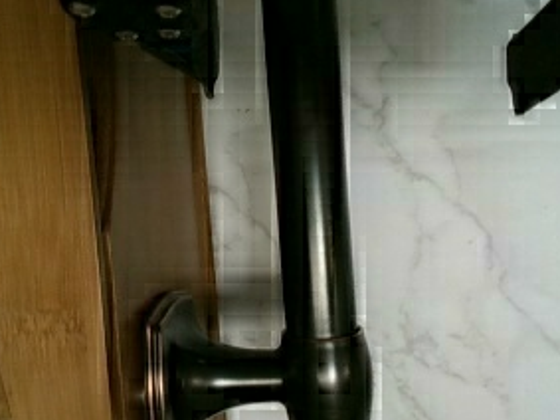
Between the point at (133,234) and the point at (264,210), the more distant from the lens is the point at (264,210).
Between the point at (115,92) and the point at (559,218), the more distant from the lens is the point at (559,218).
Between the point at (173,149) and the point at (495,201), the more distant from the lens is the point at (495,201).
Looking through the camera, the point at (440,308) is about 25.9 cm away.
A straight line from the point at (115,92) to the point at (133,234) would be 3.9 cm long.
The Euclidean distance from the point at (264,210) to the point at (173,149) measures 6.1 cm.
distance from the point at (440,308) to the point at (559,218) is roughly 5.8 cm
